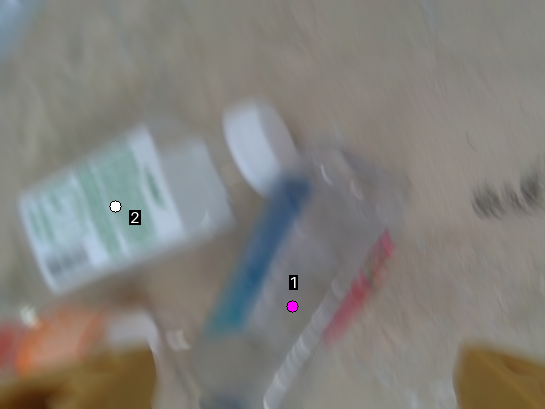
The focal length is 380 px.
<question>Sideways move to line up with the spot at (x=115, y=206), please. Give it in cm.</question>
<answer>9.4 to the left</answer>
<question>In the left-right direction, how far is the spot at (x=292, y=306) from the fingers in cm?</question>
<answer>0.6 to the left</answer>
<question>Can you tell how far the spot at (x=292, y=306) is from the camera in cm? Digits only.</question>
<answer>15.2</answer>
